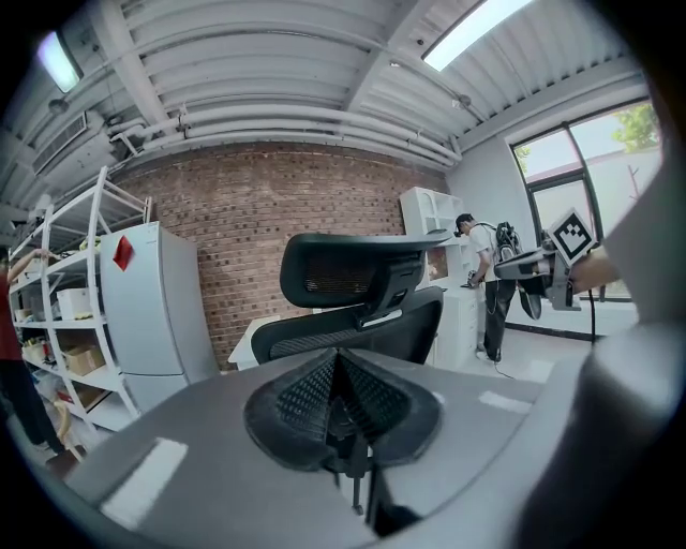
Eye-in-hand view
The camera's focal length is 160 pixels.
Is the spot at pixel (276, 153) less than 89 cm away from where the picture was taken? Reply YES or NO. NO.
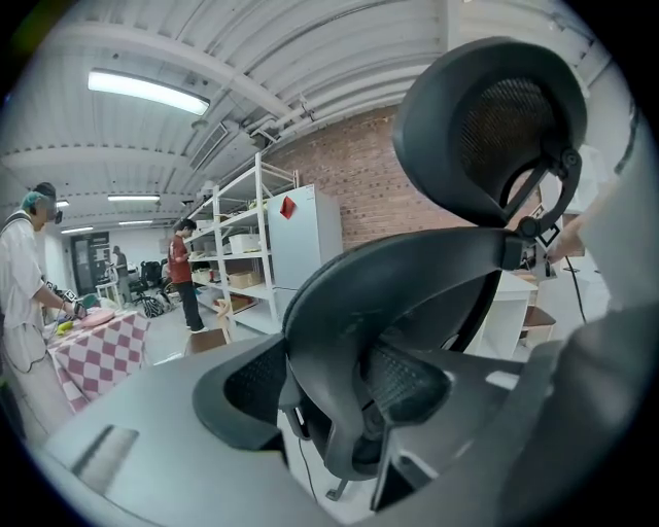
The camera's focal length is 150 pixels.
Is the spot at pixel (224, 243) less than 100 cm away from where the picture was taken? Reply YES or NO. NO.
